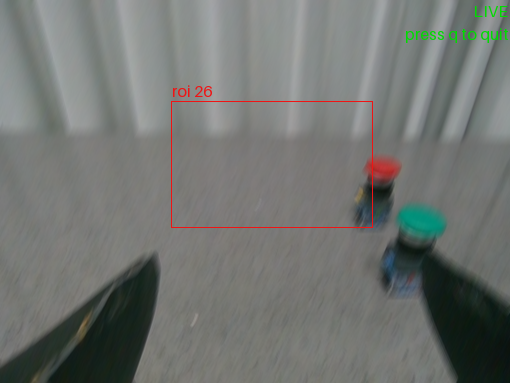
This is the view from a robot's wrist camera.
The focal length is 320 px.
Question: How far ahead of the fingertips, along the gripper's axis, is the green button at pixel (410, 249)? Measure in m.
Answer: 0.139

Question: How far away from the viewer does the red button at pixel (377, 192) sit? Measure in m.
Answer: 0.370

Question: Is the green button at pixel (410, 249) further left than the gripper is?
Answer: No.

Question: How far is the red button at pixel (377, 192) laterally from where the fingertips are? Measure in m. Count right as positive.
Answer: 0.135

